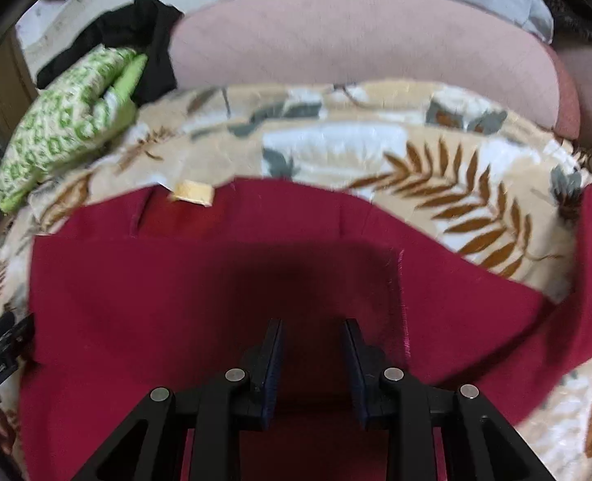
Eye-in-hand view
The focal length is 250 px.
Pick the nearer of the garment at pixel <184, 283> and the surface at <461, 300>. Closer: the surface at <461, 300>
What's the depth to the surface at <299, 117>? The surface at <299, 117> sits about 28.0 centimeters away.
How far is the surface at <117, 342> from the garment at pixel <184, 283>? Just about 6.7 centimeters.
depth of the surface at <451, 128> 25.4 centimeters from the camera.
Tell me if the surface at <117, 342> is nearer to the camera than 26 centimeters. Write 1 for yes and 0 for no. 1
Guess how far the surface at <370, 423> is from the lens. 6.0 centimeters, roughly.
